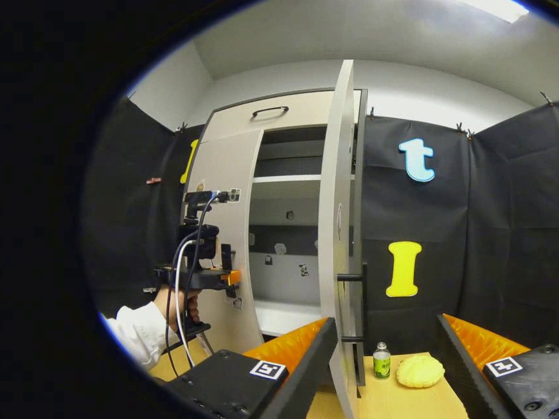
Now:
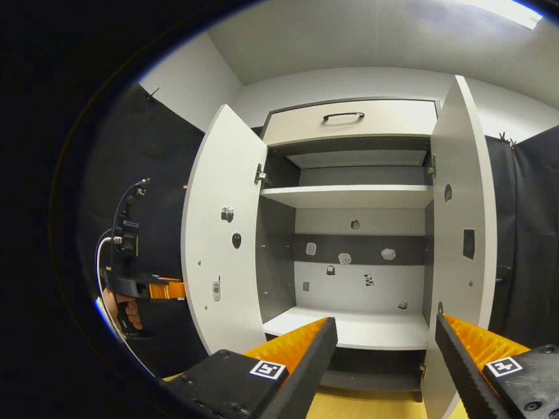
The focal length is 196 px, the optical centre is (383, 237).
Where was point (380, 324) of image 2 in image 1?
[310, 315]
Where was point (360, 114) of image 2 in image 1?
[284, 107]
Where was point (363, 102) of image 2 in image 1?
[292, 96]
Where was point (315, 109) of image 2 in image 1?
[250, 105]
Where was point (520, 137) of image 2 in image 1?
[478, 127]
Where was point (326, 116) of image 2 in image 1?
[255, 112]
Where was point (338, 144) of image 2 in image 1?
[265, 138]
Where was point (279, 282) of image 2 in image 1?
hidden
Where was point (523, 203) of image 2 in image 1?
[476, 194]
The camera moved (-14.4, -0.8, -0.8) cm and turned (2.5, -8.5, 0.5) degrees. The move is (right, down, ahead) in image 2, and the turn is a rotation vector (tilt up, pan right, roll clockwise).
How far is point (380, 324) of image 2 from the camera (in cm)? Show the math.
In image 1: (310, 315)
Lens distortion: too large to triangulate
Estimated depth ≈ 58.0 cm
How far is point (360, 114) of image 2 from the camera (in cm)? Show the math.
In image 1: (284, 107)
Lens distortion: too large to triangulate
Estimated depth ≈ 38.2 cm
